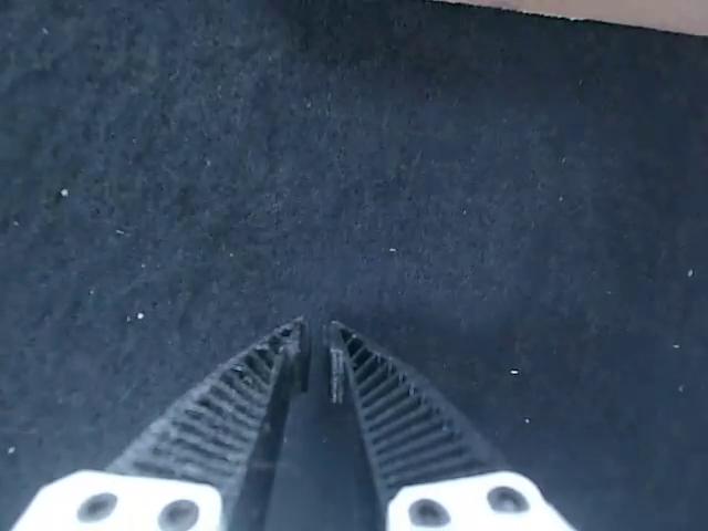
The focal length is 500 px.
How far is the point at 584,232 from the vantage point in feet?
0.519

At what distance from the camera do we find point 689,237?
15.9 centimetres

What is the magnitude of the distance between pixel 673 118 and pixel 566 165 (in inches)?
1.49

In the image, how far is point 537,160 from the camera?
0.160 metres

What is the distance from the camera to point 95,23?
157 millimetres

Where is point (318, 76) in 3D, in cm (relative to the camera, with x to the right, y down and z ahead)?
(-0.9, -5.8, 15.9)

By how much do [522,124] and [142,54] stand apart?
0.122 metres

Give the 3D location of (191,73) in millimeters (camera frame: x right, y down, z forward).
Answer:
(-49, -58, 158)

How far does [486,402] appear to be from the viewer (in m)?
0.142

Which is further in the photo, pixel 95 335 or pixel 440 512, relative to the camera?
pixel 95 335

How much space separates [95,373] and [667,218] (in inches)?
7.16

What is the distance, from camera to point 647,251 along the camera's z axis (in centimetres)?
15.8

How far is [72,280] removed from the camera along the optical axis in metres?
0.151

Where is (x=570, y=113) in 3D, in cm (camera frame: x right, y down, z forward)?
(7.1, -4.6, 16.1)

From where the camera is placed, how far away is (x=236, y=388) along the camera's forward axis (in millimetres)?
101

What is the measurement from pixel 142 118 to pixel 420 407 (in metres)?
0.121

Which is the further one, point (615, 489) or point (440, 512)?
point (615, 489)

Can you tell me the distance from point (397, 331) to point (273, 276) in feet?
0.136

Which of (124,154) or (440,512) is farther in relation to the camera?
(124,154)

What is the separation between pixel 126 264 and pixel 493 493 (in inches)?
4.78

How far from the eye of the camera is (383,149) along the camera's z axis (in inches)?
6.25
